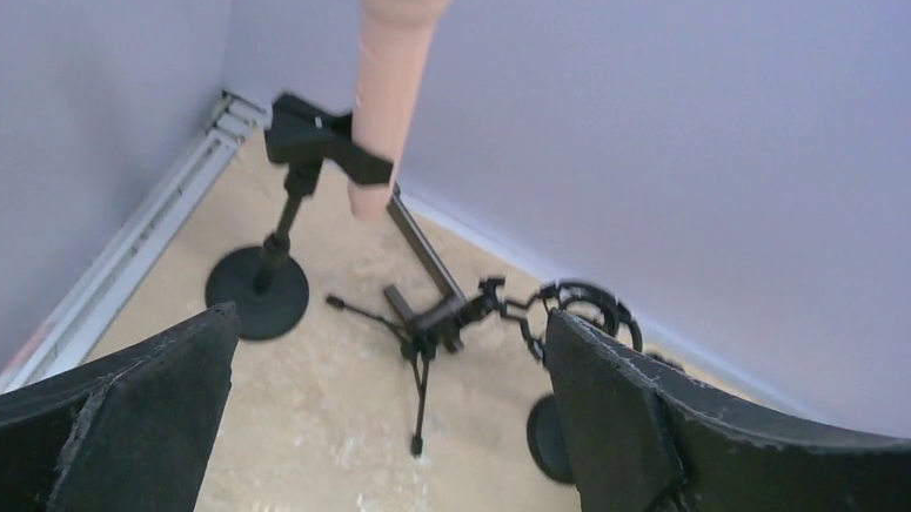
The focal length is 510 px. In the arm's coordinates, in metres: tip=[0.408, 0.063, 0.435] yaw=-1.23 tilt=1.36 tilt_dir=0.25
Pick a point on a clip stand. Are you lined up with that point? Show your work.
Clip stand: pixel (258, 280)
Spot straight below the gripper: (250, 451)
Error right in the picture ≈ -0.022 m
Error up in the picture ≈ 0.160 m
Picture right, in the arm's axes = (cos(yaw), sin(yaw)) = (cos(-1.23), sin(-1.23)) = (0.334, -0.942)
Picture up, in the arm's axes = (-sin(yaw), cos(yaw)) = (0.942, 0.334)
Move = error right * picture right + error up * picture up = -0.022 * (0.334, -0.942) + 0.160 * (0.942, 0.334) = (0.143, 0.074) m
Goal = tip + move = (0.408, 0.063) + (0.143, 0.074) = (0.551, 0.137) m
Distance to move = sqrt(0.143^2 + 0.074^2) = 0.161 m
Lined up (within 0.02 m)? 0.161 >= 0.02, so no
